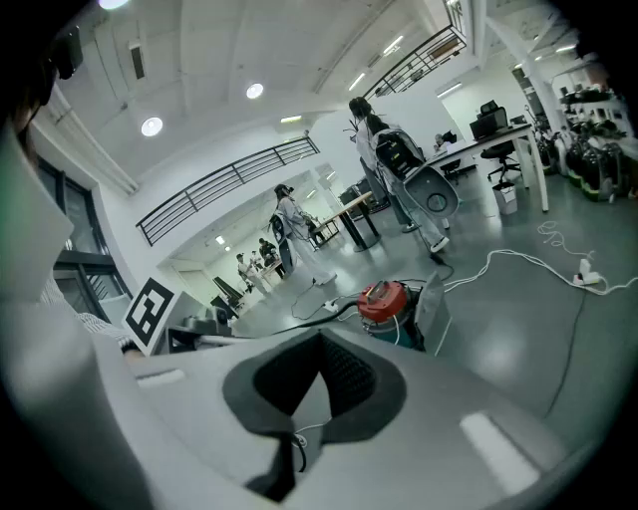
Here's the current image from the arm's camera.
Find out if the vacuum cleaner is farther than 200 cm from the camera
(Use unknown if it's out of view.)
No

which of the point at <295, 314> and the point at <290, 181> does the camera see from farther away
The point at <290, 181>

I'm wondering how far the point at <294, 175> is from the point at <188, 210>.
320 cm

